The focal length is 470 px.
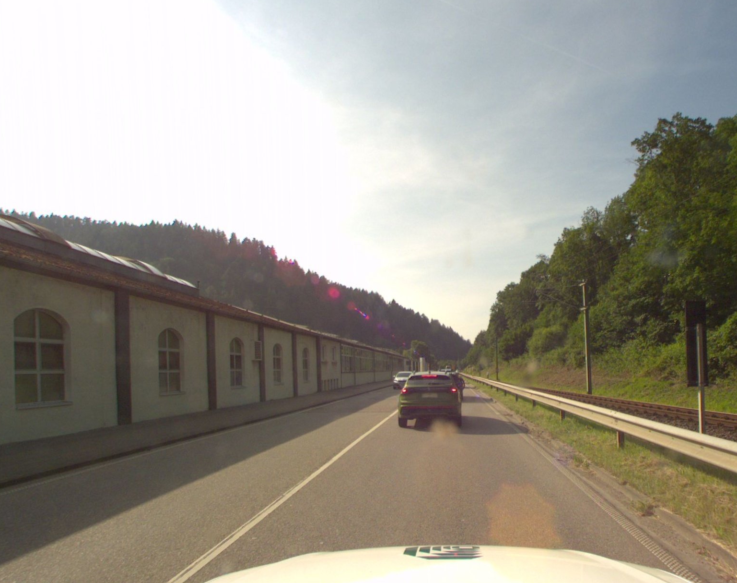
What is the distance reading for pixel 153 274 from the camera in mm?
26269

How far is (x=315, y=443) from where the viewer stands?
994 centimetres

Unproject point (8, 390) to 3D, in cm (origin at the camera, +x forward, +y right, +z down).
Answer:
(1085, -747, 217)

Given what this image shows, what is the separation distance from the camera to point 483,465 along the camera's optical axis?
700 cm

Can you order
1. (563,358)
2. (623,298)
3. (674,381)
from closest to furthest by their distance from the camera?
1. (674,381)
2. (623,298)
3. (563,358)

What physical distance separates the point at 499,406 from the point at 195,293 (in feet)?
64.7

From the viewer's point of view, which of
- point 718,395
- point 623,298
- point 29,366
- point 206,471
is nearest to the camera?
point 206,471

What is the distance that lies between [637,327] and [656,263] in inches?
225

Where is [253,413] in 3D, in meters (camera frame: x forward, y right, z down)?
(17.21, -4.07, 4.43)

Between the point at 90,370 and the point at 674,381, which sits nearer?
the point at 90,370

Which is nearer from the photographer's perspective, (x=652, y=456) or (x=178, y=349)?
(x=652, y=456)

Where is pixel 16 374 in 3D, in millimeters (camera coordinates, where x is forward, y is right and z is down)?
(11245, -7555, 1893)

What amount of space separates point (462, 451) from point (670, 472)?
3.91 m

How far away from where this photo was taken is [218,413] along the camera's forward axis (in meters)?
17.9

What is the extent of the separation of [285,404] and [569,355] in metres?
41.0

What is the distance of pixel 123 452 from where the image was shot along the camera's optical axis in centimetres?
908

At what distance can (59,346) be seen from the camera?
12.5m

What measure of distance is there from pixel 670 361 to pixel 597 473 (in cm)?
2848

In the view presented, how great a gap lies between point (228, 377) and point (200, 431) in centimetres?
813

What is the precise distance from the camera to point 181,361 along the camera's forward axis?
1730 centimetres

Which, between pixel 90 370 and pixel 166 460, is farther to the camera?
pixel 90 370

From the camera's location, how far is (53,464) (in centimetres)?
809

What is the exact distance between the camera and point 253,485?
6.38 m
